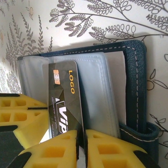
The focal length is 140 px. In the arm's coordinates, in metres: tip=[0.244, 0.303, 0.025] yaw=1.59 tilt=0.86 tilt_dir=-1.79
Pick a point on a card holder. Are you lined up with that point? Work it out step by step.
Card holder: at (135, 87)
Spot straight below the gripper: (96, 127)
Gap right in the picture ≈ 0.030 m
Gap up in the picture ≈ 0.039 m
Picture right, in the arm's axes = (cos(yaw), sin(yaw)) = (cos(1.59), sin(1.59)) = (-0.019, 1.000)
Picture up, in the arm's axes = (-sin(yaw), cos(yaw)) = (-1.000, -0.019)
Move = gap right · picture right + gap up · picture up = 0.030 · (-0.019, 1.000) + 0.039 · (-1.000, -0.019) = (-0.040, 0.029) m
Target = tip + move = (0.244, 0.303) + (-0.040, 0.029) = (0.204, 0.332) m
Distance to move = √((-0.040)² + 0.029²) = 0.049 m
Lined up (within 0.02 m)? 0.049 ≥ 0.02, so no
